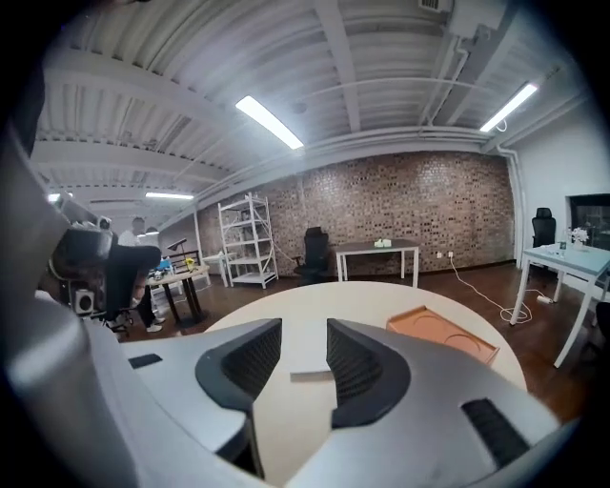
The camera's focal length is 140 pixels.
### hey which is further back, the blade at (312, 375) or the point at (306, 259)
point at (306, 259)

### How far does the point at (341, 122) lie from the point of view of this shot, in metres? Leave out the unit.
1.97

### What's the depth of the point at (212, 316) in this frame, in metres? Leave out the unit.
1.83

### What's the spatial distance between the blade at (312, 375) and the point at (335, 123), in metres? Leave out the unit.
2.94

### Looking at this photo, what's the depth of the point at (315, 270), in metres? Leave out the unit.
2.50

